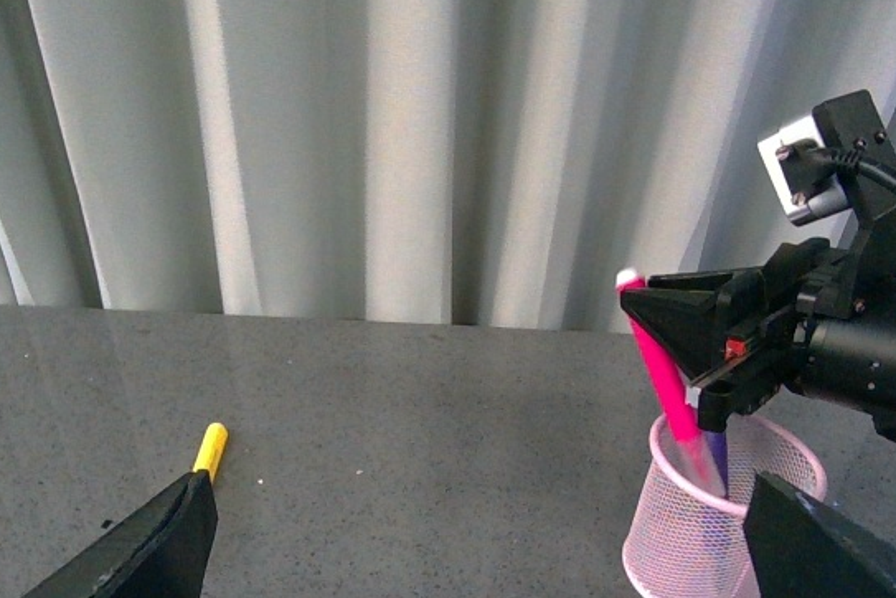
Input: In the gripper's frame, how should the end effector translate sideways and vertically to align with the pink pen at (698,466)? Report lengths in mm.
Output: right: 150 mm / down: 164 mm
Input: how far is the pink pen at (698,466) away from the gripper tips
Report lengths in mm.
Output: 305 mm
